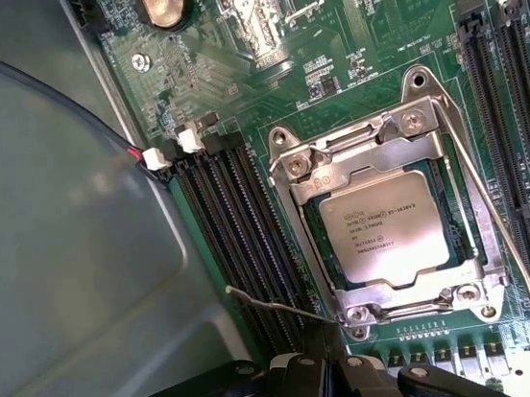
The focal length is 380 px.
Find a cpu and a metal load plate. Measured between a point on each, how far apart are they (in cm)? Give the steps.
Cpu: pixel (389, 228), depth ~ 14.7 cm
Metal load plate: pixel (308, 163), depth ~ 15.0 cm
Offset in the image plane ~ 4.1 cm
Depth offset = 15.0 - 14.7 = 0.3 cm
Straight-line distance = sqrt(offset in the image plane**2 + depth offset**2) = sqrt(4.1**2 + 0.3**2) = 4.1 cm
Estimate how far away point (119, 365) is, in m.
0.139
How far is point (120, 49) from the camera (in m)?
0.166
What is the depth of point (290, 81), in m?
0.147
